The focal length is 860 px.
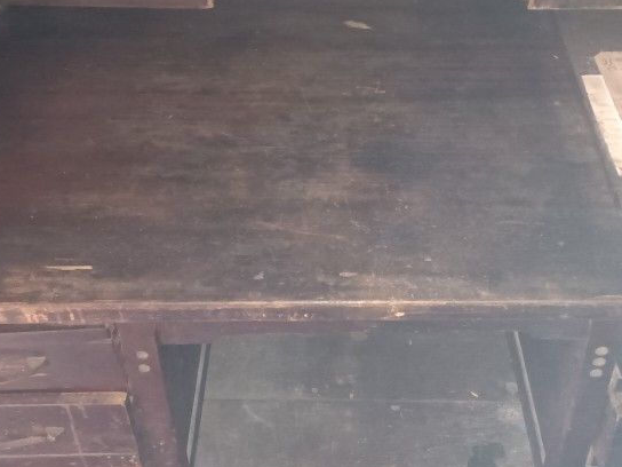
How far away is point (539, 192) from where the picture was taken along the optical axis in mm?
1081

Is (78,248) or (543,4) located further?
(543,4)

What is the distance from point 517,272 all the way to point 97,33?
76cm

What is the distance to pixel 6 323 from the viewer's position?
1033 mm

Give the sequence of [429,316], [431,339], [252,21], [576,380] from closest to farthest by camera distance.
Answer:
1. [429,316]
2. [576,380]
3. [252,21]
4. [431,339]

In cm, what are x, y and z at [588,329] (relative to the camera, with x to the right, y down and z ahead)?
(34, 12, 106)

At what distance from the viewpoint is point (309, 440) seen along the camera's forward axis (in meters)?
1.74

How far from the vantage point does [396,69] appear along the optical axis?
1.27 meters

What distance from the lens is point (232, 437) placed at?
1.76m

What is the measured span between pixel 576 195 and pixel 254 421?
3.08ft

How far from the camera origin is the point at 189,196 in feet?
3.57

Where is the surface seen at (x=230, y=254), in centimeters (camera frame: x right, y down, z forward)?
(-9, 2, 102)

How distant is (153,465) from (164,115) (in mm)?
509

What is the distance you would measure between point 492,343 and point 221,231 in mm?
1020

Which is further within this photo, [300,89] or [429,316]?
[300,89]

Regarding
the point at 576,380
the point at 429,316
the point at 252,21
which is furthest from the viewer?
the point at 252,21

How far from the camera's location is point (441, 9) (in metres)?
1.38

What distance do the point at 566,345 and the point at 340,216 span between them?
1.37 ft

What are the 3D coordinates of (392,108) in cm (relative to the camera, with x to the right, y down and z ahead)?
(12, -18, 121)

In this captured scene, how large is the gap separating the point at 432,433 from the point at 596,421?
57 cm

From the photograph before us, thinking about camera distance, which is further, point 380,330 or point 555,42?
point 555,42

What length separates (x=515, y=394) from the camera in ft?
5.91

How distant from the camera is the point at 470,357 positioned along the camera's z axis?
1872 millimetres
